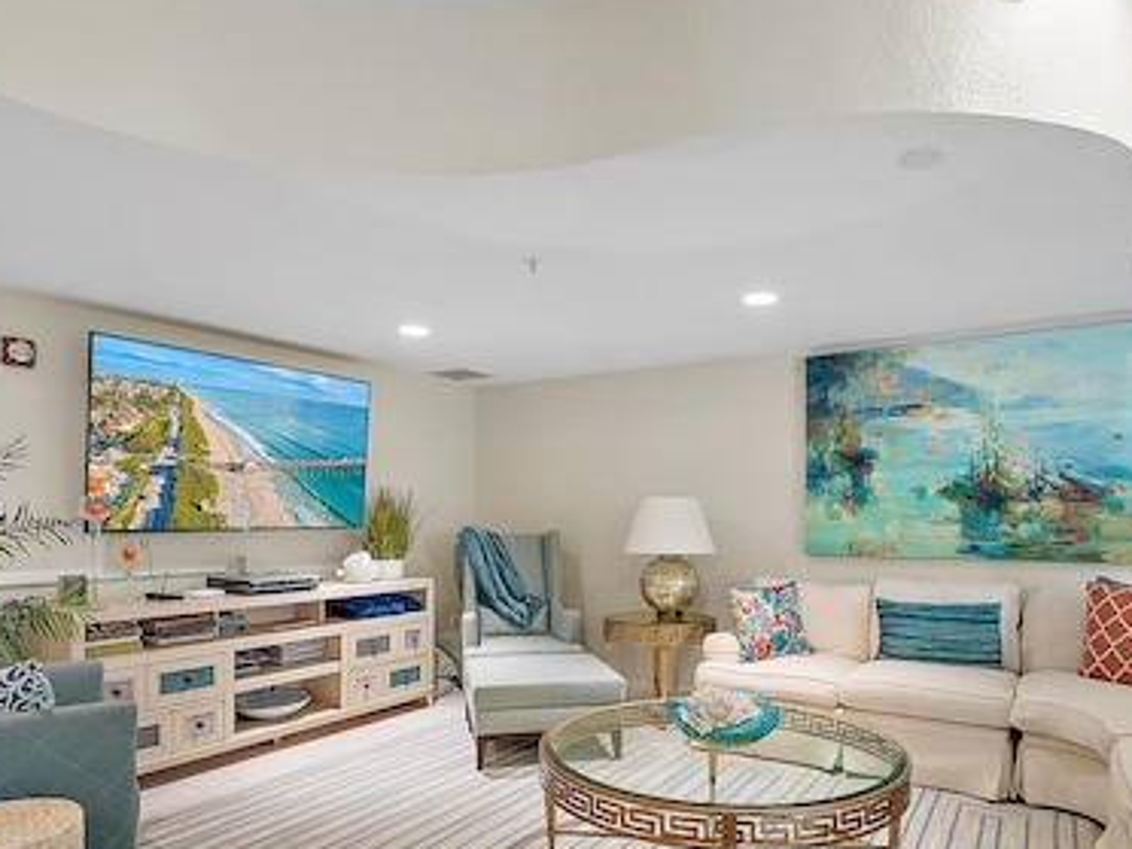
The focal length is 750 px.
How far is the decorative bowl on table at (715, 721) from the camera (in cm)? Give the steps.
Edge pixels: (666, 715), (780, 715)
Actual span ~ 36.4 cm
Span in the image = 780 - 666 = 114 px
Distance from the camera = focal length * actual span / span in the image = 750 * 36.4 / 114 = 239.5 cm
